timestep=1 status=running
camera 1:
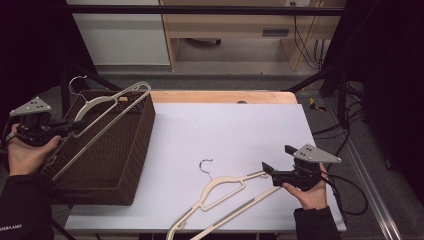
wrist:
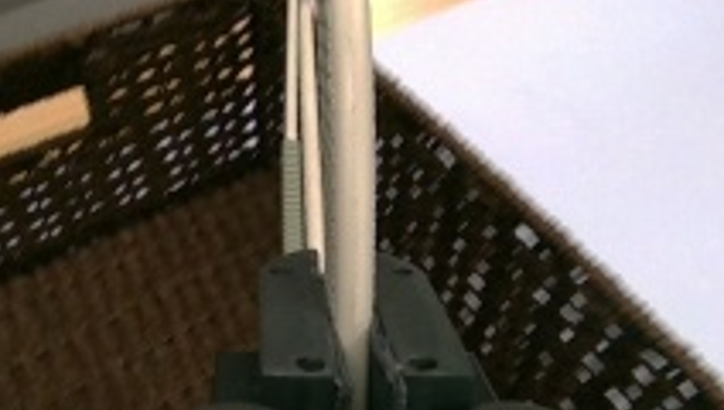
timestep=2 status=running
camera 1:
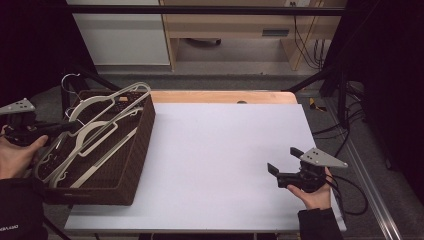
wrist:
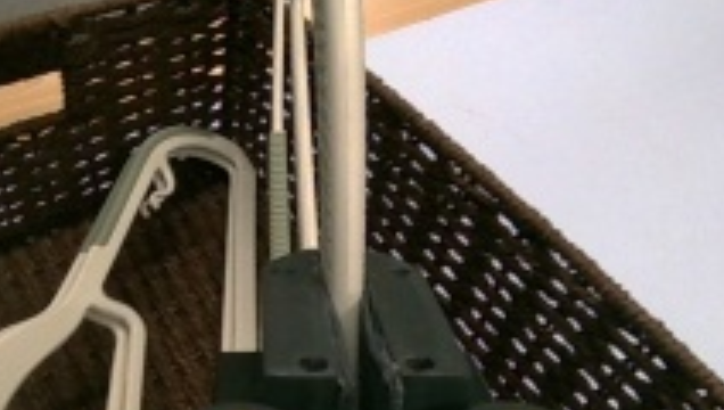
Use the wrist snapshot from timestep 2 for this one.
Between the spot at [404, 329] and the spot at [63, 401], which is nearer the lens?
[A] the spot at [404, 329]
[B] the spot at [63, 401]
A
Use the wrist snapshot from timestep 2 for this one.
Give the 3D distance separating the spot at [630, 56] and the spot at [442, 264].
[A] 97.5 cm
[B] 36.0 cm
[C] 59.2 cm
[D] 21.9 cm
B
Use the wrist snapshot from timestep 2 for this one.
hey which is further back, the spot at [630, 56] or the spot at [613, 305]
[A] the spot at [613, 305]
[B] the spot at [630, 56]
B
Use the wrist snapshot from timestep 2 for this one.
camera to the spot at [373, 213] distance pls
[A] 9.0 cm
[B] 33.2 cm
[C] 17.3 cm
B
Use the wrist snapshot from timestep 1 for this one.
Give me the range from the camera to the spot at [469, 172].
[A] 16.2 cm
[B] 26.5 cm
B
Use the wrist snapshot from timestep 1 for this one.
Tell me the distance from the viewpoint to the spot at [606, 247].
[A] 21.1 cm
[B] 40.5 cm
B
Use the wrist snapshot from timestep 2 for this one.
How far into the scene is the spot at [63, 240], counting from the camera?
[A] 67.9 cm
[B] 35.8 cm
B
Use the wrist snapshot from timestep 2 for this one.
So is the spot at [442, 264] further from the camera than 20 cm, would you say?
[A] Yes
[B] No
A
